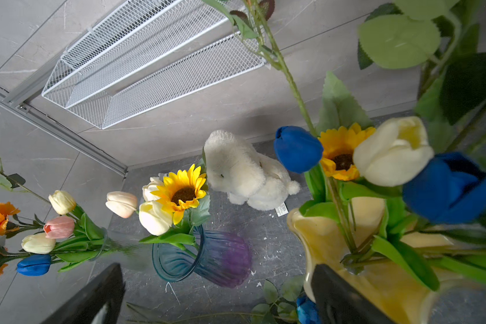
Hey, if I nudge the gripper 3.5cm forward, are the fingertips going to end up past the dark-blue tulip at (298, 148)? no
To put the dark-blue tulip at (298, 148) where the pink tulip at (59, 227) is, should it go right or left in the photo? left
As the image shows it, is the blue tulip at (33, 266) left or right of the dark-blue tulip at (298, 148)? left
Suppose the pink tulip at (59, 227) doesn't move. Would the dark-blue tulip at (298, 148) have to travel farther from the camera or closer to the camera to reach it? farther
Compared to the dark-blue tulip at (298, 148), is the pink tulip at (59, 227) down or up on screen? down
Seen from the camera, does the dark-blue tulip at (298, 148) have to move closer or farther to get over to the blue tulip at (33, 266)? farther
